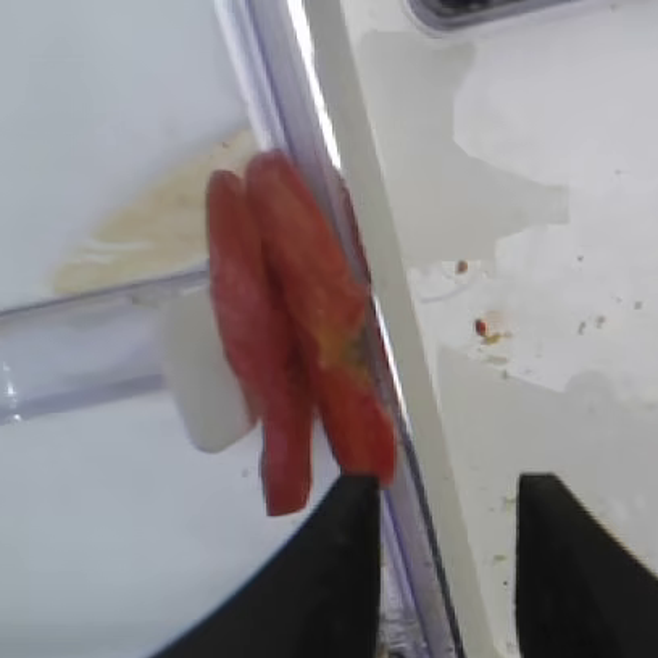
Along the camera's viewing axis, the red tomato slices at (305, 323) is 198 mm out.
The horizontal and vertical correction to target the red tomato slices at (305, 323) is 35 mm left and 4 mm up.
